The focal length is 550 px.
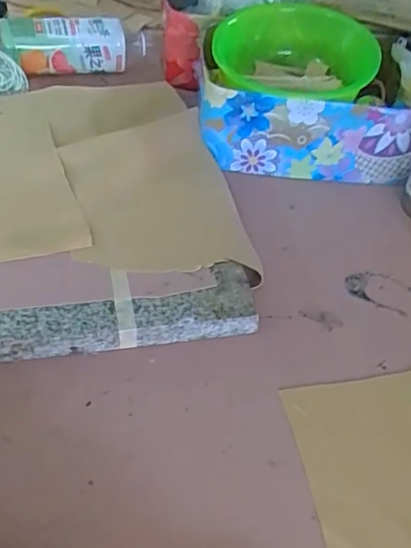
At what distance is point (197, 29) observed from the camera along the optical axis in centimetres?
74.5

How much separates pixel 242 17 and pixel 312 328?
0.411 m

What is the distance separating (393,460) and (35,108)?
0.549 meters

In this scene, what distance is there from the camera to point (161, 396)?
0.445m

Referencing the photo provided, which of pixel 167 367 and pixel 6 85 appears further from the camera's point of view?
pixel 6 85

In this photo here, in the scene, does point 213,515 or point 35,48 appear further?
point 35,48

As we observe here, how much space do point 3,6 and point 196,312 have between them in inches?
29.54

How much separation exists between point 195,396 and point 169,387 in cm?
2.3

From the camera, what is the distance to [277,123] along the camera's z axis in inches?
25.00

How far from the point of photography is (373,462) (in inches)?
16.48

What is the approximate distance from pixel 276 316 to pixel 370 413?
0.412 ft

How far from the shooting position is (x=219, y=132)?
2.123 ft

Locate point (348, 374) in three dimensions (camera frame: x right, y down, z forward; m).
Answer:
(0.128, 0.089, 0.480)

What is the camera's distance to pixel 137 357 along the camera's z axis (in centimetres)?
47.1

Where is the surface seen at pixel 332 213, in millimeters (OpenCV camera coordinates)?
(146, -68, 641)

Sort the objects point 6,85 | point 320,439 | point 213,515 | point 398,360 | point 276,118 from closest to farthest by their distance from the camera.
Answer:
point 213,515 < point 320,439 < point 398,360 < point 276,118 < point 6,85

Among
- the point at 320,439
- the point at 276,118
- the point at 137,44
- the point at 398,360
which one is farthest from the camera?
the point at 137,44

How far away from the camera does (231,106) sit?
0.632 meters

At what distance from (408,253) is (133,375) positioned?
32.9 cm

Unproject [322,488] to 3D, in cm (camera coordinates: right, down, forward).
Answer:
(8.8, 16.1, 39.9)

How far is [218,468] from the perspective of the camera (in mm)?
404

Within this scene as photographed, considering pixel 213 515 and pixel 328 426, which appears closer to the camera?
pixel 213 515

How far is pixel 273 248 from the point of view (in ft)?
1.905
